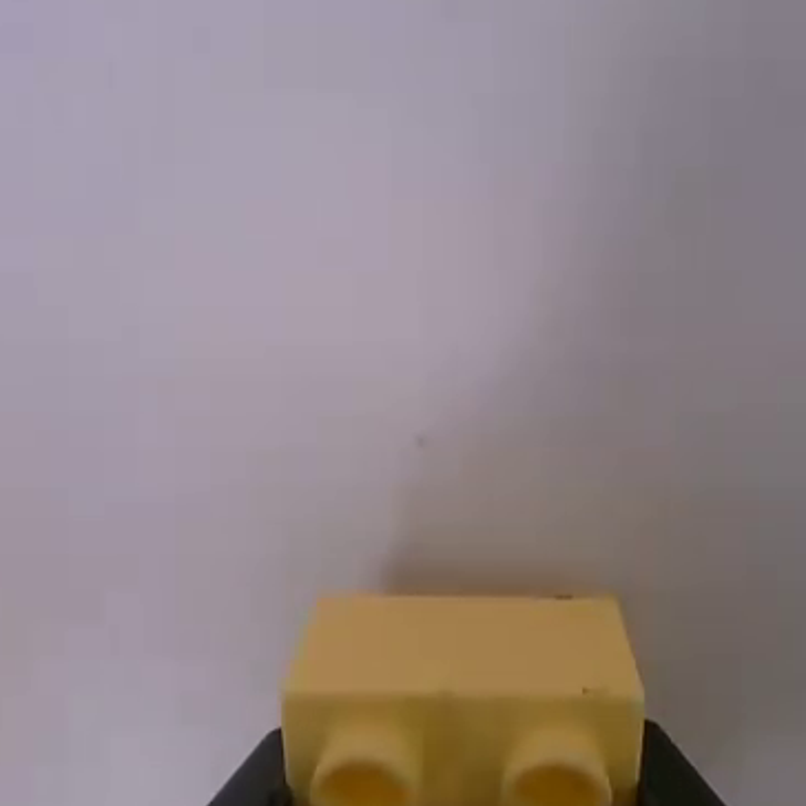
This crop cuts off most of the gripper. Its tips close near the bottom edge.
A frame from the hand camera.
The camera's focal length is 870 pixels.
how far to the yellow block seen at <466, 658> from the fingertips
2.2 centimetres
